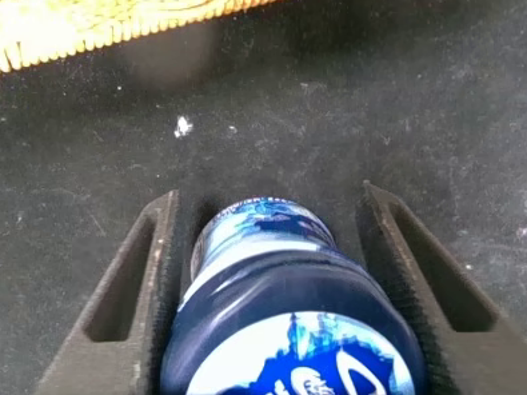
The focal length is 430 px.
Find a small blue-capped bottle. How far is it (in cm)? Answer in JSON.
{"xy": [294, 359], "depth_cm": 6.5}
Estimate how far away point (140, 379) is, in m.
0.067
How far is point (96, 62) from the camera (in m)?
0.131
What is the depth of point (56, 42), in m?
0.117
